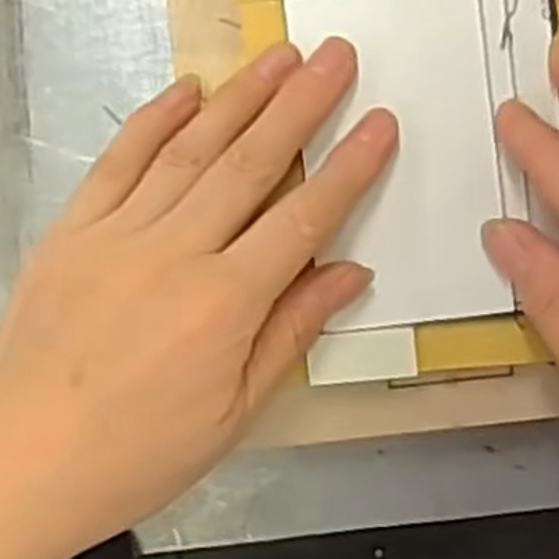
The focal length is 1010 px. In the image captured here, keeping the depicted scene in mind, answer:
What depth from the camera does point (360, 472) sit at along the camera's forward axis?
1.146 ft

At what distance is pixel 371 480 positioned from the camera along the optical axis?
34.9 cm

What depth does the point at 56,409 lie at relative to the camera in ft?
0.901

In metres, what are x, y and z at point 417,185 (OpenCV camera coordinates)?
(0.044, -0.030, 0.321)

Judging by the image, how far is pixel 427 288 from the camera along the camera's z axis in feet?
1.051

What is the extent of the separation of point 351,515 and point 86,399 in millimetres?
117

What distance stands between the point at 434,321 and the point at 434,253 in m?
0.022

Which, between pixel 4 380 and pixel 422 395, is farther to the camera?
pixel 422 395

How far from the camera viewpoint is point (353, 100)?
321 mm

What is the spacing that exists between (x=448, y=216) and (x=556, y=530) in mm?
140

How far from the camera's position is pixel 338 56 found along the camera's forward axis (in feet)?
1.028

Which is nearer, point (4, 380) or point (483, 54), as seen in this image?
point (4, 380)

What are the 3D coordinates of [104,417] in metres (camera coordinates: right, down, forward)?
(-0.048, 0.038, 0.275)

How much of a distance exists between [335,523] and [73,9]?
0.657 ft

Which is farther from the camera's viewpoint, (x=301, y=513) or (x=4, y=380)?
(x=301, y=513)

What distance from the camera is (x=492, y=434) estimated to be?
347 millimetres

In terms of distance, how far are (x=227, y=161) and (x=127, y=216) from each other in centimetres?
3.3

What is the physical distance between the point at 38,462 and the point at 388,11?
0.175 metres

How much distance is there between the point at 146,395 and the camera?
0.278 meters

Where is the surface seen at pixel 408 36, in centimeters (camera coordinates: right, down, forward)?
(4.1, -7.7, 32.1)

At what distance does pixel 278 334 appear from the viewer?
0.299 meters
